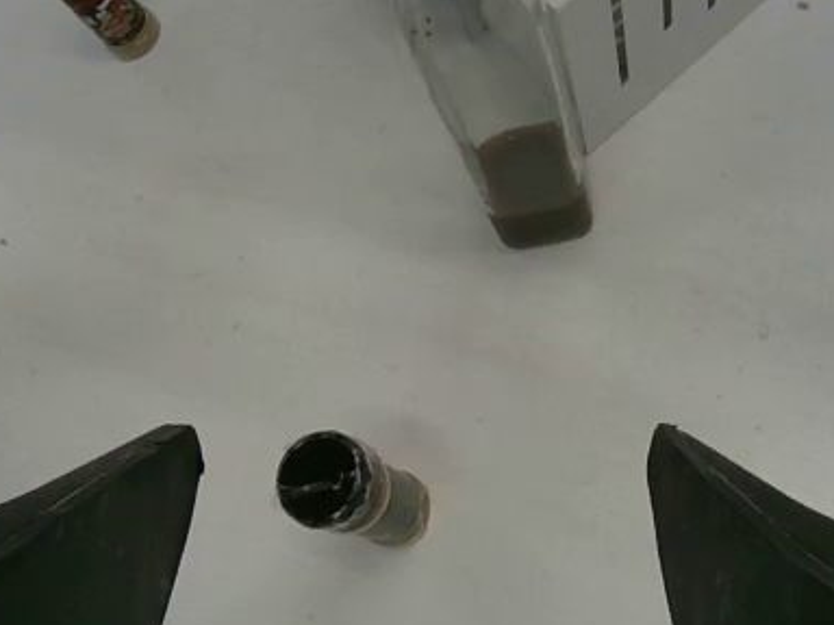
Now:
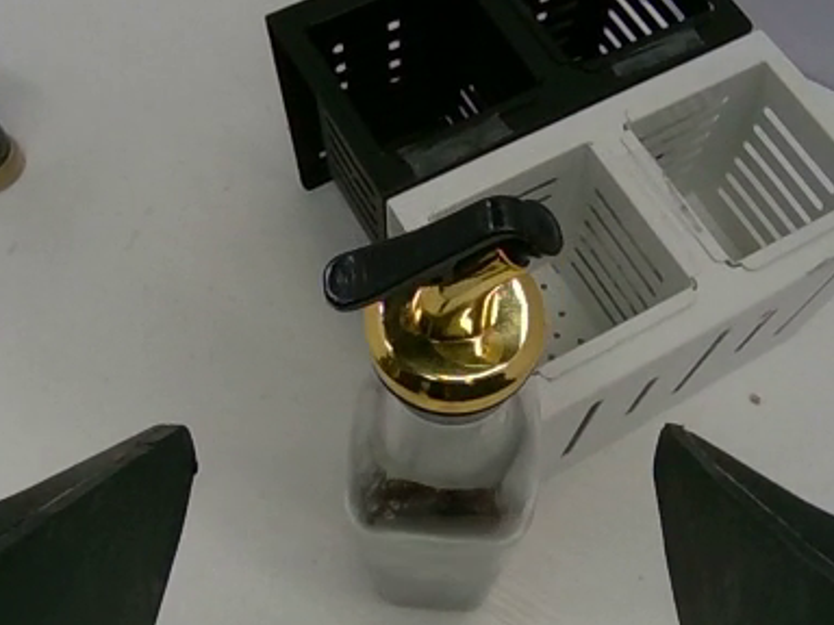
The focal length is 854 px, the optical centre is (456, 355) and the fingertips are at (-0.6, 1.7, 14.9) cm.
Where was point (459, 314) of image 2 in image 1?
out of view
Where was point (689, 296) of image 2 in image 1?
out of view
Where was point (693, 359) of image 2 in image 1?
out of view
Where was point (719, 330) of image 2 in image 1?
out of view
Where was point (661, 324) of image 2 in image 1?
out of view
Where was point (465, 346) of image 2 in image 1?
out of view
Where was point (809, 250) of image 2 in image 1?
out of view
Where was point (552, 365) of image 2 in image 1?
out of view
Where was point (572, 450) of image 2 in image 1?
[628, 75]
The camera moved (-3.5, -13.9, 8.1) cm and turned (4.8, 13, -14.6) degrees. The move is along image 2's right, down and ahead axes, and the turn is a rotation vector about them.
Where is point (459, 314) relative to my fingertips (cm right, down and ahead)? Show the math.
Match in image 1: out of view, so can't triangulate
Depth by eye ~ 15.7 cm
Right of the camera = (x - centre x) * depth / focal length = (459 - 456) * 15.7 / 854 = 0.1 cm
Down from the camera = (y - centre y) * depth / focal length = (314 - 355) * 15.7 / 854 = -0.8 cm
From the fingertips = (right, down, depth) - fingertips = (0.1, -0.8, 15.7) - (-0.6, 1.7, 14.9) = (0.7, -2.5, 0.8) cm
Would closing now pinch that exact spot? no
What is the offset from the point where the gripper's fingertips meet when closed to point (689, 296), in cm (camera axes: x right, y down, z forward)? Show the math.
Match in image 1: out of view, so can't triangulate
Depth by eye ~ 32.2 cm
Right of the camera = (x - centre x) * depth / focal length = (689 - 456) * 32.2 / 854 = 8.8 cm
Down from the camera = (y - centre y) * depth / focal length = (296 - 355) * 32.2 / 854 = -2.2 cm
From the fingertips = (right, down, depth) - fingertips = (8.8, -2.2, 32.2) - (-0.6, 1.7, 14.9) = (9.4, -3.9, 17.3) cm
Would closing now pinch that exact spot? no
